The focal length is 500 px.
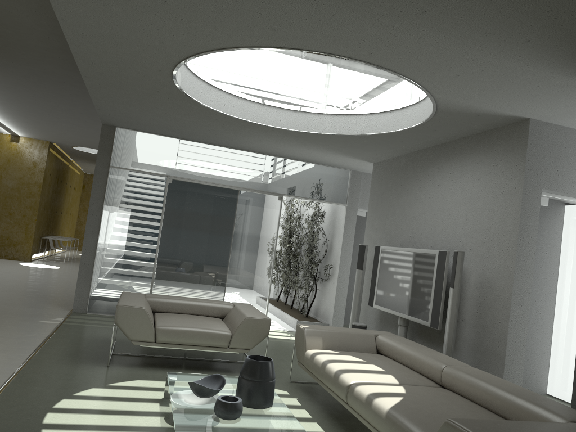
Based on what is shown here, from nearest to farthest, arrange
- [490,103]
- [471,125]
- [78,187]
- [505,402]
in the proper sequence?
[505,402], [490,103], [471,125], [78,187]

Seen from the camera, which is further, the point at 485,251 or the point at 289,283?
the point at 289,283

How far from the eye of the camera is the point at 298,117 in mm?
5981

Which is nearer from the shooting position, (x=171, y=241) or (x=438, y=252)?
(x=438, y=252)

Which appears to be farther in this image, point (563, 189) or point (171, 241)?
point (171, 241)

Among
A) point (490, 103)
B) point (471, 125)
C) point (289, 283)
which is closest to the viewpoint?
point (490, 103)

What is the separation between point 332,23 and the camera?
10.1 ft

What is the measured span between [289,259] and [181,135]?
331 centimetres

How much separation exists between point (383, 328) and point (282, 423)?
11.5 feet

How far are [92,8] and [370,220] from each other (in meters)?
4.85

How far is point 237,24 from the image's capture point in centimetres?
328

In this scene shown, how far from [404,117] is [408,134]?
25cm

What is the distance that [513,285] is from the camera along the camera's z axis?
14.1 feet

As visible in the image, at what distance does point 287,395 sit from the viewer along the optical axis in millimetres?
4399

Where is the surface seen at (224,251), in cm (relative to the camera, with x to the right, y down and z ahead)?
(-97, 54, 756)

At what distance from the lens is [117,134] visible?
722 centimetres

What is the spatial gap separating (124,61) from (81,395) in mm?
2740

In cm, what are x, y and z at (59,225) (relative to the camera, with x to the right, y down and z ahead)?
(-780, 32, 1701)

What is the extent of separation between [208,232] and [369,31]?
490 cm

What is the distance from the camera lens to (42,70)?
7.01 metres

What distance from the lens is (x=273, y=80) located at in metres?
5.14

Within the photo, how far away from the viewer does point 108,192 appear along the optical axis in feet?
23.5

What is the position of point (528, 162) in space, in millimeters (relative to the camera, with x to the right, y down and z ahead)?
(2104, -470, 4364)
